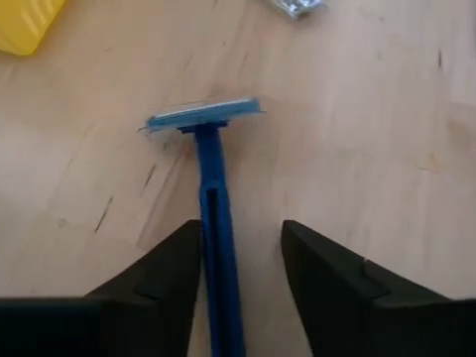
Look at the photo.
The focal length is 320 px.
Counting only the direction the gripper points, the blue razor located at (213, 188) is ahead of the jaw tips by 0.6 centimeters.
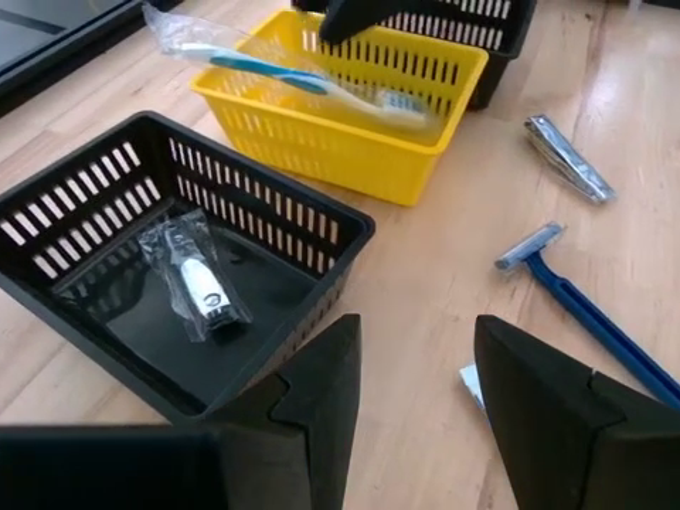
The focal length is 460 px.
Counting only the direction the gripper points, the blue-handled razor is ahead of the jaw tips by 10.7 centimeters.
